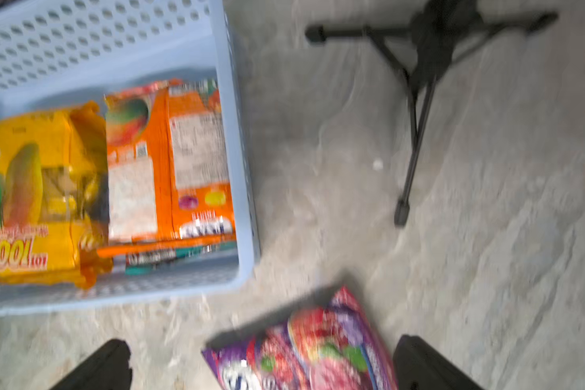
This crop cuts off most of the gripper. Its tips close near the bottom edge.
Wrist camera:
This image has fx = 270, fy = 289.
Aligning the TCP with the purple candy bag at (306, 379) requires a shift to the right.
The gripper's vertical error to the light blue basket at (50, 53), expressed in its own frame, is 4.8 in up.
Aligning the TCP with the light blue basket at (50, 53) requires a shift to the left.
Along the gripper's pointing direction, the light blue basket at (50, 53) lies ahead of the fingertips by 10.7 in.
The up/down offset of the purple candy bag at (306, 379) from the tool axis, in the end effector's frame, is 4.5 in down.
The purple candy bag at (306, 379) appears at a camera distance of 8.8 in.
